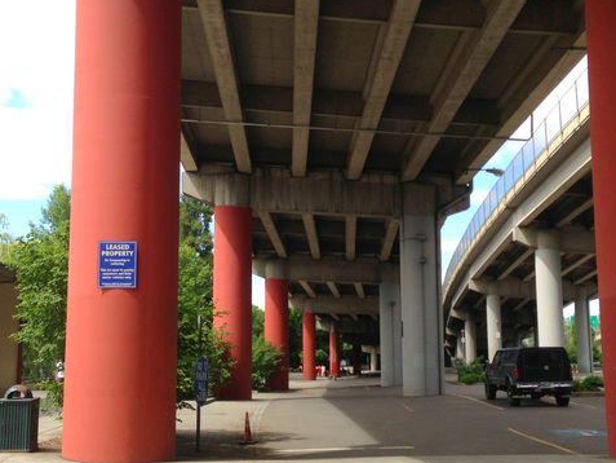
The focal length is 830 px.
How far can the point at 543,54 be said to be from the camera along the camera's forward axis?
23813 millimetres

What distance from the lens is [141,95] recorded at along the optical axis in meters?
12.5

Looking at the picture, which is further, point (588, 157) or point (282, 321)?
point (282, 321)

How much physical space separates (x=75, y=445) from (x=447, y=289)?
6895cm

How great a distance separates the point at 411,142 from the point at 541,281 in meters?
18.2

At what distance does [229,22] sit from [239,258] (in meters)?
15.2

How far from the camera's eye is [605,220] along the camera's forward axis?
43.5 ft

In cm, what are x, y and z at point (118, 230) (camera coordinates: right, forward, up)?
(-276, 1215, 1)

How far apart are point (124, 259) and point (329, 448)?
20.0 feet

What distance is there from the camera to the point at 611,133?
13.2 meters

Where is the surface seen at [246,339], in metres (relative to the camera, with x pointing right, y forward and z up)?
(-2.64, 35.57, -4.59)

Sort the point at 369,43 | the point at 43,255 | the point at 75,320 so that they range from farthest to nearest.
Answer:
the point at 369,43
the point at 43,255
the point at 75,320

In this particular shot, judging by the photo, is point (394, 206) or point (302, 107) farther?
point (394, 206)

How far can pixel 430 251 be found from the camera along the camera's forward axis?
35.6m

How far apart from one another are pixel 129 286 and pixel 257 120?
1882cm

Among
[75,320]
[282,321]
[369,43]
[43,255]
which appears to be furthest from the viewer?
[282,321]

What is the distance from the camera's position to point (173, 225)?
1283cm

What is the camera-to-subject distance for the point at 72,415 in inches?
472

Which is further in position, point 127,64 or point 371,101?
point 371,101

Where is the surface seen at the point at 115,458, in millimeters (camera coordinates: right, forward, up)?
(-2677, 11751, -3154)

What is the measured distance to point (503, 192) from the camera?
45846mm

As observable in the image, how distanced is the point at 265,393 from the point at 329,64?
22.7m

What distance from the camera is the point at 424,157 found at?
1274 inches
